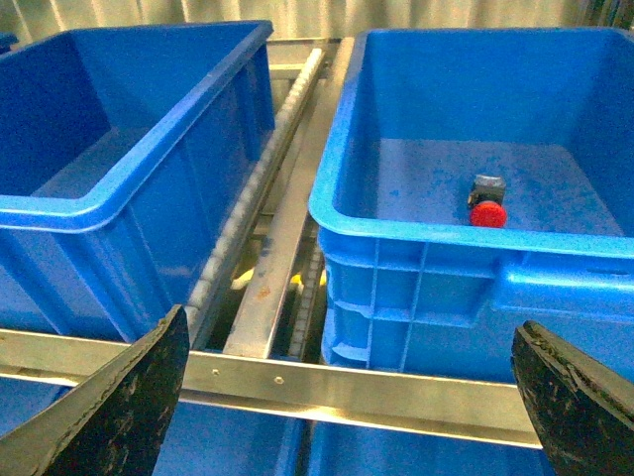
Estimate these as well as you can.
The side-to-side move that centers the gripper on the red button @ (x=487, y=213) is 18.4 cm to the right.
In the gripper's forward direction, the gap from the tips to the red button @ (x=487, y=213) measures 32.7 cm.
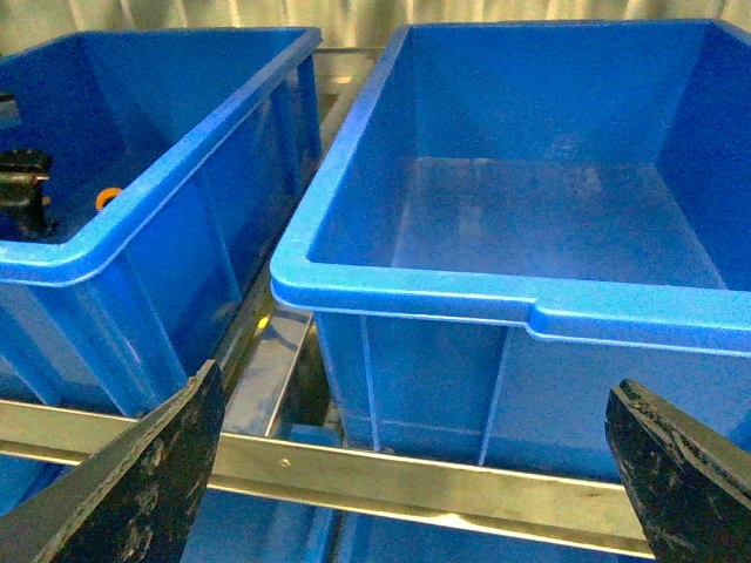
The side-to-side move that centers the gripper on the box @ (x=529, y=304) is 5.2 cm to the right.
In the gripper's forward direction, the gap from the tips to the box @ (x=529, y=304) measures 8.0 cm.
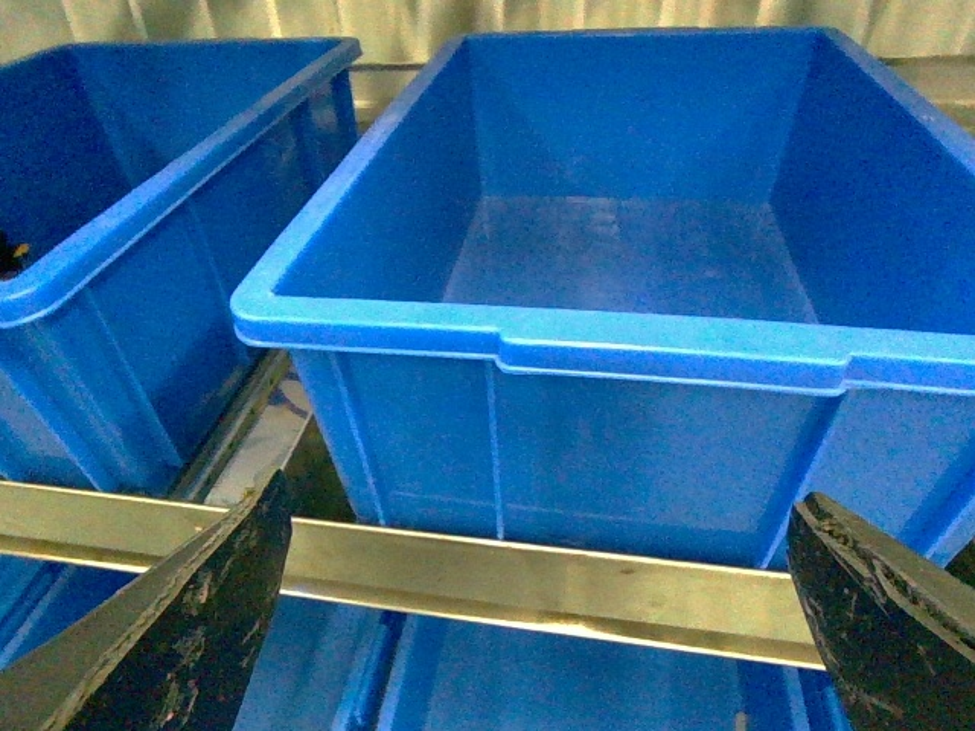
In the gripper's forward direction, the gap from the tips to the silver bar @ (x=503, y=571) measures 15.2 cm.
